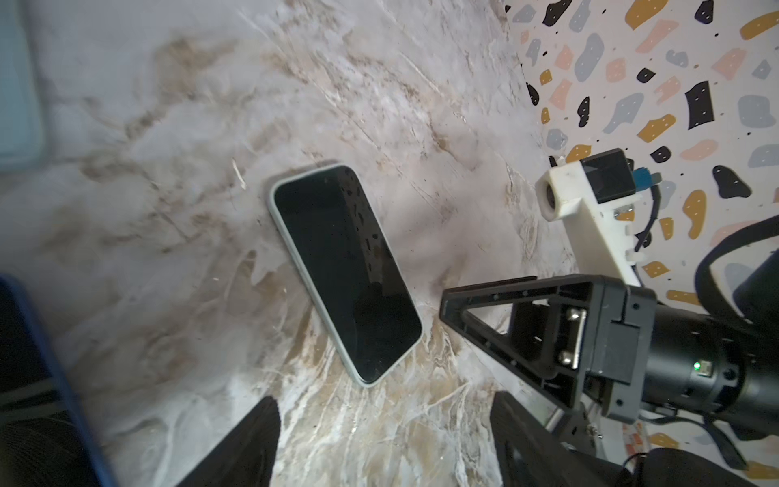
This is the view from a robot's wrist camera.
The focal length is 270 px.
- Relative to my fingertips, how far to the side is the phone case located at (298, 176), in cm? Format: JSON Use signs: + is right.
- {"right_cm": -6.2}
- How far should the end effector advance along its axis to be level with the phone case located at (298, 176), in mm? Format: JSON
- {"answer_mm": 135}
